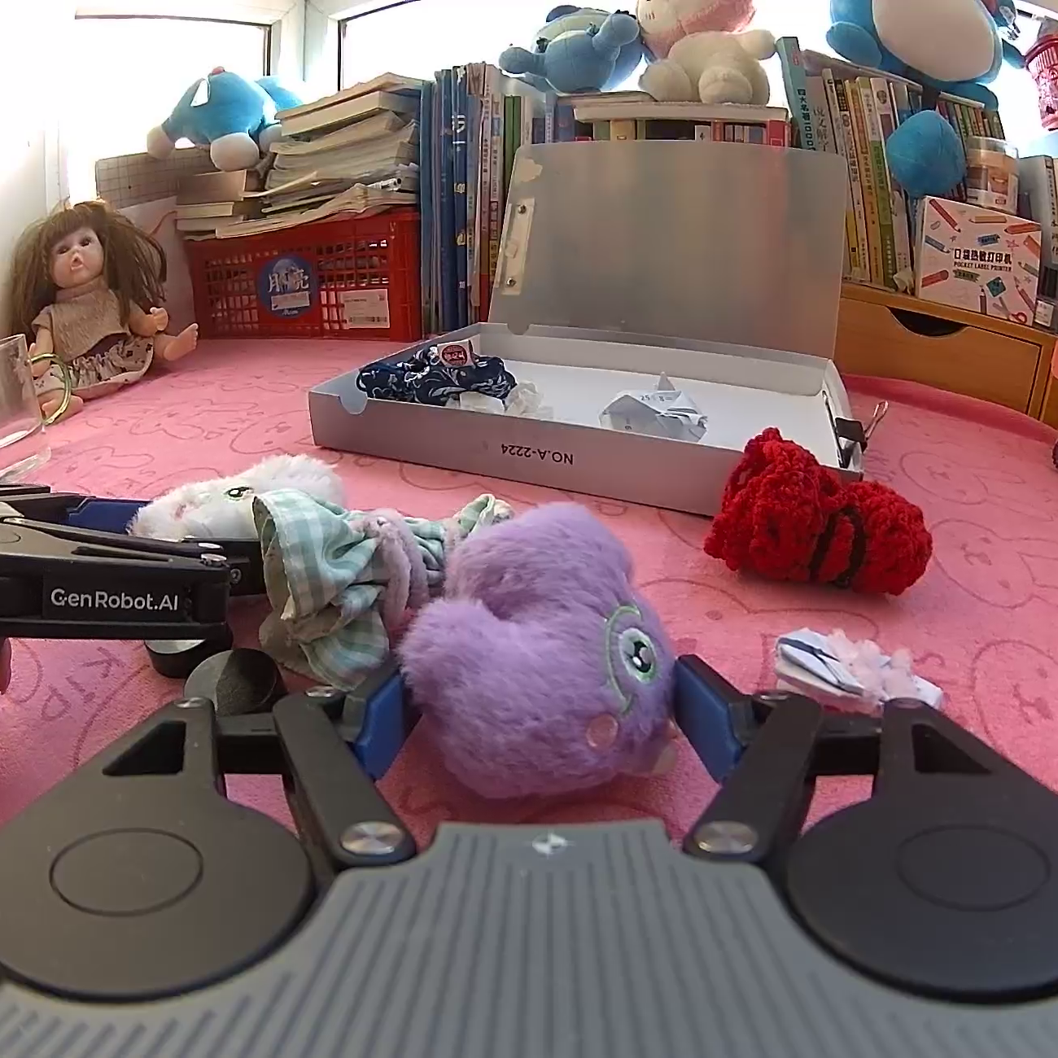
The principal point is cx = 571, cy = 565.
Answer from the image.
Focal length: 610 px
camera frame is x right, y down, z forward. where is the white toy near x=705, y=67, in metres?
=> (0.149, -0.441, 0.459)
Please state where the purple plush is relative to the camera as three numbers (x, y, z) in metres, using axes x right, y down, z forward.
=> (-0.003, 0.030, 0.117)
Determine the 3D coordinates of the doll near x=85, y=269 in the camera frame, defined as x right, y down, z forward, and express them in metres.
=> (-0.489, -0.261, 0.454)
